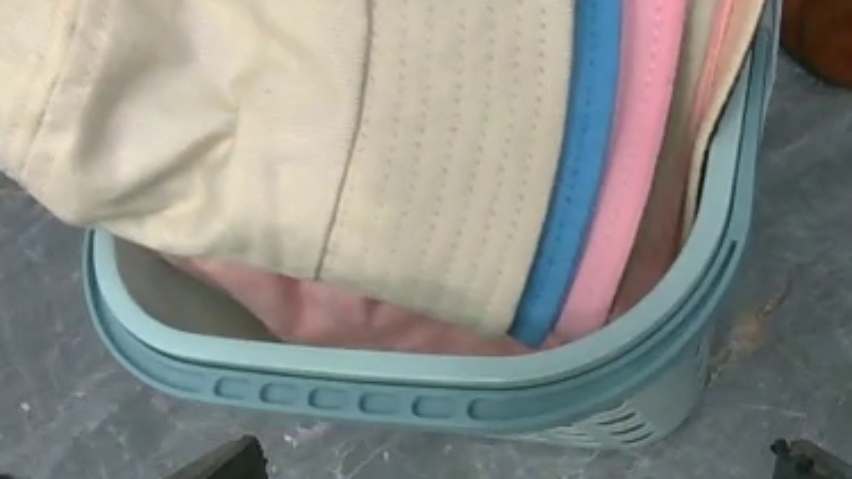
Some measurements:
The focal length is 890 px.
From the camera's view, which side of the beige hat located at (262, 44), right or left, is nearer to the gripper? right
Relative to the gripper, which way, left or right in the camera view, is the beige hat's sideways misalignment? left
